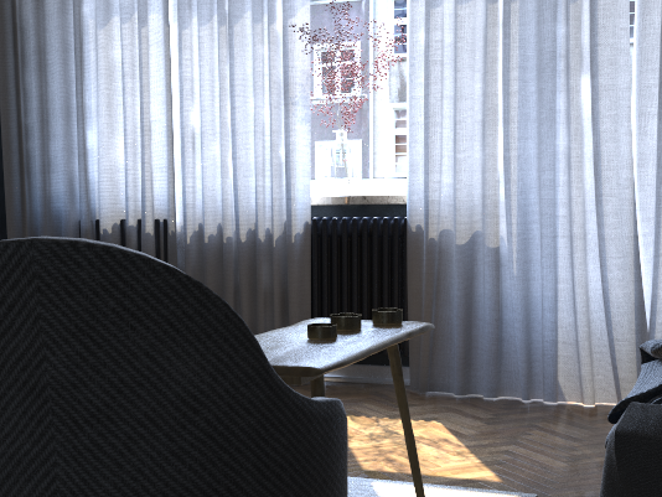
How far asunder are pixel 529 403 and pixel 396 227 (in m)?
0.93

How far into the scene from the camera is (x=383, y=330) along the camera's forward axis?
2.48m

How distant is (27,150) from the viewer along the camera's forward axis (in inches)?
211

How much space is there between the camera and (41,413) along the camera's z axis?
126cm

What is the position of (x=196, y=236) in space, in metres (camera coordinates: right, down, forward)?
(-0.62, -0.06, 5.03)

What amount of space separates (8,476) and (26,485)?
0.03 metres

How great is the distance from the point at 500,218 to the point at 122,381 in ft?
11.2

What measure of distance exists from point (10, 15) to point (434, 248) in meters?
2.37

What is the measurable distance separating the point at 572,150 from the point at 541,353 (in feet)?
2.67

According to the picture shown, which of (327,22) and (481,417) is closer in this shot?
(481,417)

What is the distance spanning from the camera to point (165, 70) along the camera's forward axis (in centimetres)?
504

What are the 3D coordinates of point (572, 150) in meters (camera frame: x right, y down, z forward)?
(0.92, -0.37, 4.37)

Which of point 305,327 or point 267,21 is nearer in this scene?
point 305,327

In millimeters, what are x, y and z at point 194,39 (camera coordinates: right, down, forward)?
(-614, -930, 4982)

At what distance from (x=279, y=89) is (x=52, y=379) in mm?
3681

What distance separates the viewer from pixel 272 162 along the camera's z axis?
482cm

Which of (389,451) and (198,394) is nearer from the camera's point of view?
(198,394)

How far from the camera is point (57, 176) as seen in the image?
5306mm

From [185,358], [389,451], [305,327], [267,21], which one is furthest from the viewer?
[267,21]

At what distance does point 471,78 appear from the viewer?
455cm

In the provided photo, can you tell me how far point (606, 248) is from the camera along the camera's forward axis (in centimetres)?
433

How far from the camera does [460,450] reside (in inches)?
143

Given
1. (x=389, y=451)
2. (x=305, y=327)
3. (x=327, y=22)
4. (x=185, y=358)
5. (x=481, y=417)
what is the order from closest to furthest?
(x=185, y=358), (x=305, y=327), (x=389, y=451), (x=481, y=417), (x=327, y=22)
